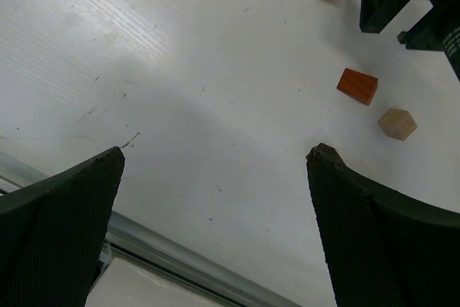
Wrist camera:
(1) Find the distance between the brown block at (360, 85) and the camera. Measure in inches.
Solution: 15.5
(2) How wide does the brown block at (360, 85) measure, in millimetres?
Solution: 45
